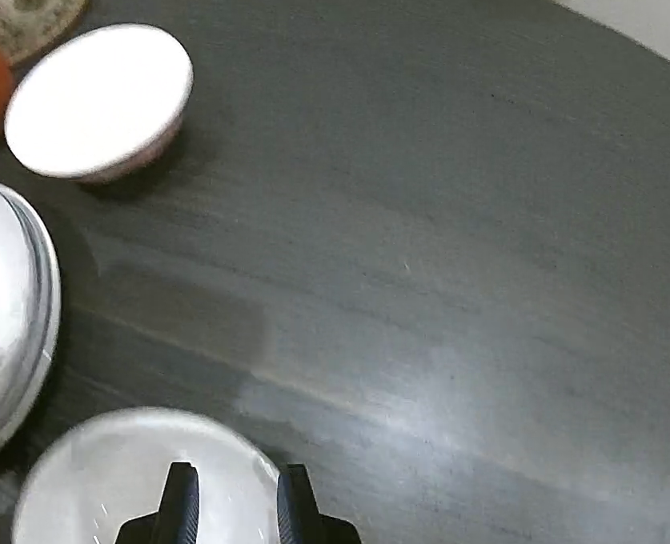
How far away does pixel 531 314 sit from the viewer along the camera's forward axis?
0.809 ft

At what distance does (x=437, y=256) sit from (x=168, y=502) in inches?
7.77

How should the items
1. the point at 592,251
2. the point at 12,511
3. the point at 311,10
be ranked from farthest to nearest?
the point at 311,10 → the point at 592,251 → the point at 12,511

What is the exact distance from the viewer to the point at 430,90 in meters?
0.304

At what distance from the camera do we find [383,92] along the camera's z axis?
0.301m

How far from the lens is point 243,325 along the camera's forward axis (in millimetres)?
238

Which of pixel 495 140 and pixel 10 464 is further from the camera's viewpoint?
pixel 495 140

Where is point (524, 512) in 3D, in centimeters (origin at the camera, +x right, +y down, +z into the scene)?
(9.7, 11.0, 20.7)

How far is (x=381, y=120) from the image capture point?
291mm

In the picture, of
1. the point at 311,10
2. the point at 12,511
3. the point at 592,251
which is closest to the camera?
the point at 12,511

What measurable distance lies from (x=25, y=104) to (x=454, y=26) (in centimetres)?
29.7

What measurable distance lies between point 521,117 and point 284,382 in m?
0.227

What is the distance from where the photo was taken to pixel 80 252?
25.1 cm

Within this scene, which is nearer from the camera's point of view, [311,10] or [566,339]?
[566,339]

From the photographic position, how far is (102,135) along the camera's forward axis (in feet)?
0.771

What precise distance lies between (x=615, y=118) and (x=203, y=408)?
33.7 centimetres

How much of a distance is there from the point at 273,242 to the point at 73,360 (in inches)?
4.79

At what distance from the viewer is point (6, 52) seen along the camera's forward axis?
30.0 centimetres

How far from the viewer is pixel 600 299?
0.828 ft

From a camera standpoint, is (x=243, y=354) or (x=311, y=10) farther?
(x=311, y=10)

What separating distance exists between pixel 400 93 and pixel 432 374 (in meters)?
0.176

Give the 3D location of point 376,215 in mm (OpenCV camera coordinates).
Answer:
(23, -30, 265)

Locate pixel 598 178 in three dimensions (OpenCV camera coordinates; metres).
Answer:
(0.172, -0.065, 0.285)
